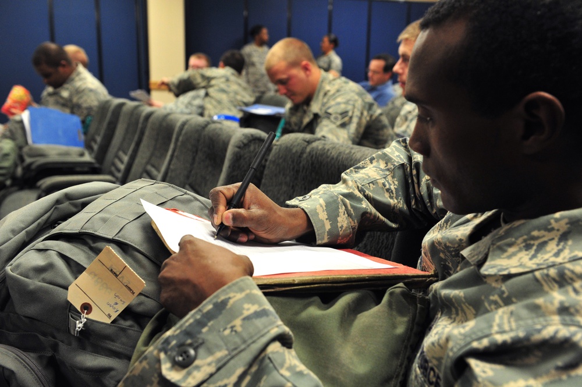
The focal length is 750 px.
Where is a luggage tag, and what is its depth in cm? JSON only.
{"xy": [104, 288], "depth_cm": 88.0}
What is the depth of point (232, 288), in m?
0.80
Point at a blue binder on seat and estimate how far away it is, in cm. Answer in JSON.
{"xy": [53, 127], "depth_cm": 271.2}
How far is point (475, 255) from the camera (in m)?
0.81
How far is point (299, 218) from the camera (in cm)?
104.4
